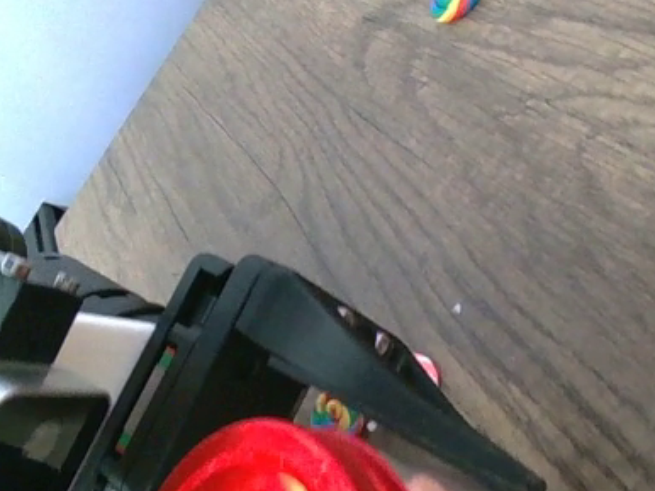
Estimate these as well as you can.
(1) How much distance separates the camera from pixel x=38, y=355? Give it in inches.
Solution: 5.3 in.
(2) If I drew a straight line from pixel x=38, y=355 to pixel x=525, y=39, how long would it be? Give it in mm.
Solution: 223 mm.
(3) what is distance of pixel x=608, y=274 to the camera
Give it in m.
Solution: 0.207 m.
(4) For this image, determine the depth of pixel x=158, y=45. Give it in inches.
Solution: 23.5 in.
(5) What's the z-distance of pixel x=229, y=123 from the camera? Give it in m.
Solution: 0.427 m.
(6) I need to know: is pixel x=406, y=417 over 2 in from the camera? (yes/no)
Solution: Yes.
